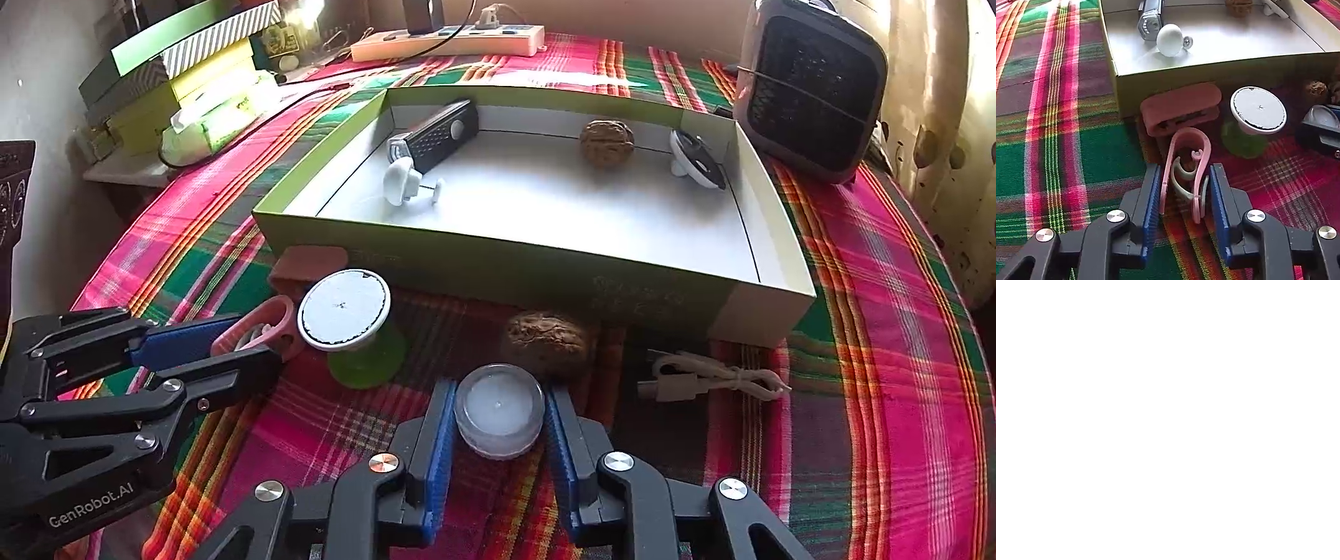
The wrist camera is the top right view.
Query: How far is the pink clip at pixel (1185, 157) to point (1222, 144)? Round it.
Result: 1 in
Query: How far back from the lens is the pink clip at pixel (1185, 157)? Round it.
Result: 5 in
Query: Please report the distance between the lens and point (1318, 146). Round it.
Result: 5 in
Query: Which object has the greater depth, point (1339, 19) or point (1130, 105)?
Result: Point (1339, 19)
Query: How far does the camera sit from point (1071, 165)? Round it.
Result: 5 in
